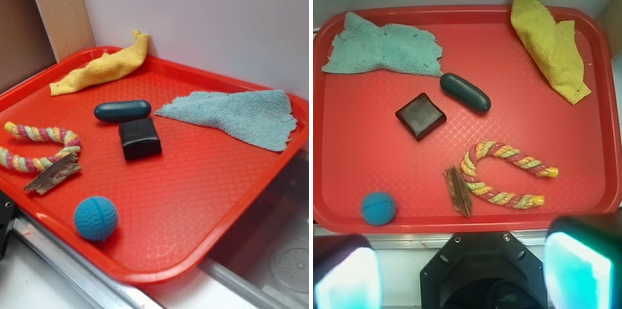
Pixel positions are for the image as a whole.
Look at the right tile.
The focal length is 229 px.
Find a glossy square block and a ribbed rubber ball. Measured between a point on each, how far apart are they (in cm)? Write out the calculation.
Glossy square block: pixel (420, 116), depth ≈ 28.1 cm
Ribbed rubber ball: pixel (378, 209), depth ≈ 26.1 cm
Offset in the image plane ≈ 12.0 cm
Depth offset = 28.1 - 26.1 = 2.0 cm
Straight-line distance = √(offset in the image plane² + depth offset²) = √(12.0² + 2.0²) = 12.2 cm
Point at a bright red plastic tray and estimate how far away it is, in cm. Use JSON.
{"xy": [359, 145], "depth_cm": 29.6}
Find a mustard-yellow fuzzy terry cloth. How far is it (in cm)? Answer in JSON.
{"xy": [552, 47], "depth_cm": 28.0}
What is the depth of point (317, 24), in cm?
31.7
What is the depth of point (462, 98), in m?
0.285
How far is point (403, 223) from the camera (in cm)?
27.6
